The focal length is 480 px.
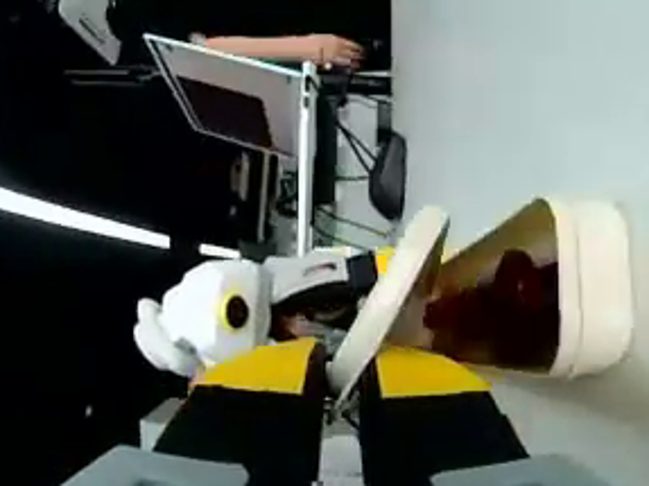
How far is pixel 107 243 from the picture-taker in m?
3.756

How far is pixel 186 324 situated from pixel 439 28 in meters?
0.297

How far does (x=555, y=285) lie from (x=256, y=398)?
0.079 meters

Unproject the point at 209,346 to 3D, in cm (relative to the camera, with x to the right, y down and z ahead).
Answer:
(-7.5, 7.1, 30.4)

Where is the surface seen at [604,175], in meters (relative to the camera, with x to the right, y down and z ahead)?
(0.085, -0.017, 0.127)

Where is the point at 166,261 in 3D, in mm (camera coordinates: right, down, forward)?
(-1602, 234, 4709)

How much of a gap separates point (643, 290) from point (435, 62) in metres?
0.313

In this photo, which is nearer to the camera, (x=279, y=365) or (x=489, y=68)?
(x=279, y=365)

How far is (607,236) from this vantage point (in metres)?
0.114

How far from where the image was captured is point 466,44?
0.274 meters

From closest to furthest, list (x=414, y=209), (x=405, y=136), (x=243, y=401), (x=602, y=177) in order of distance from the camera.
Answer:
(x=243, y=401) → (x=602, y=177) → (x=414, y=209) → (x=405, y=136)

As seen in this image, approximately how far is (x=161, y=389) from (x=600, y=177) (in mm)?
5267

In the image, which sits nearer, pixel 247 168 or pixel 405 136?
pixel 405 136

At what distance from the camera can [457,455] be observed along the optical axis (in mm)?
75

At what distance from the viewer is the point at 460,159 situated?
29.4 cm

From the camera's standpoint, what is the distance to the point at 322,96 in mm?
604

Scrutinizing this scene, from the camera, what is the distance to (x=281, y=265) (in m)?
0.373

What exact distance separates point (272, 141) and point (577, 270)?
765mm

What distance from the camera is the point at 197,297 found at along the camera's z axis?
0.313m

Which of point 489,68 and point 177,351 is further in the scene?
point 177,351

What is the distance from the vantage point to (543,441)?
0.157 meters

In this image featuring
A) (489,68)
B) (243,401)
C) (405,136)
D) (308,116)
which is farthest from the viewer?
(308,116)

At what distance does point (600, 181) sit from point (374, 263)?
23.3 centimetres
